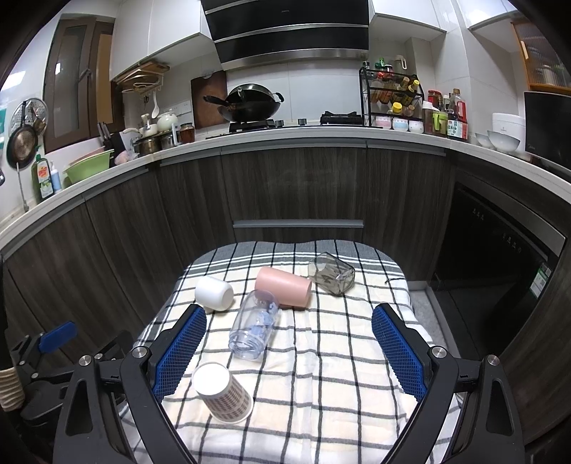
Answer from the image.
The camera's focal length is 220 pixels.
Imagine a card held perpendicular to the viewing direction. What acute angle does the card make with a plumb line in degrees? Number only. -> 26
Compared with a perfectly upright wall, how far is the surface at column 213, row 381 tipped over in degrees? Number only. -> 85
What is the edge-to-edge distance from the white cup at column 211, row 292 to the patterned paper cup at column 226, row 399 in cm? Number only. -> 18.3
